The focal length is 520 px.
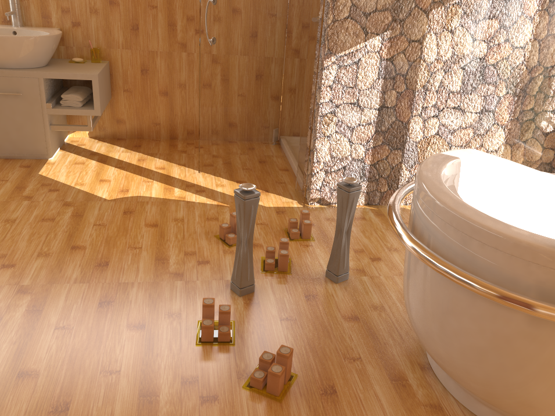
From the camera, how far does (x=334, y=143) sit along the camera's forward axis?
9.42 feet

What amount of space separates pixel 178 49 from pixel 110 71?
0.51 m

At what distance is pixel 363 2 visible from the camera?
2572 millimetres

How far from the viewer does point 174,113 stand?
3.91m

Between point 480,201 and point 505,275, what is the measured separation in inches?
27.3

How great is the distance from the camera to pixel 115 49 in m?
3.66

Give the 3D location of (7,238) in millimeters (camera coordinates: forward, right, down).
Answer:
(2453, -1274, 144)

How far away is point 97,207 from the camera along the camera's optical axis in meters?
2.83

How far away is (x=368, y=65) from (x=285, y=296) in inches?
52.1

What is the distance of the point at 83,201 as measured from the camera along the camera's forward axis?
9.43 ft

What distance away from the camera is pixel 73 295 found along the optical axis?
2081 mm

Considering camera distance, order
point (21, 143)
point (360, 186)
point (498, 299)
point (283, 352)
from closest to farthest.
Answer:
point (498, 299) < point (283, 352) < point (360, 186) < point (21, 143)

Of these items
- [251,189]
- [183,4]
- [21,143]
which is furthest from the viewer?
[183,4]

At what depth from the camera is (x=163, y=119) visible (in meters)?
3.92

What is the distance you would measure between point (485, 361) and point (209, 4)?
2417mm

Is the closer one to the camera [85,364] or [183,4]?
[85,364]

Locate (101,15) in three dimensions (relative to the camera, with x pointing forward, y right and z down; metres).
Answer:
(3.56, -1.21, -1.32)

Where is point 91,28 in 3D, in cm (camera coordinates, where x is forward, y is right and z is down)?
(358, -129, -124)

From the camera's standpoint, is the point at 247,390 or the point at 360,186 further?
the point at 360,186

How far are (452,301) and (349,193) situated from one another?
29.9 inches

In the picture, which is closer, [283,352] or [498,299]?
[498,299]

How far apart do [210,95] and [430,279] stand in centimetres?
209

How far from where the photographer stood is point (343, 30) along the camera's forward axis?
2615 millimetres
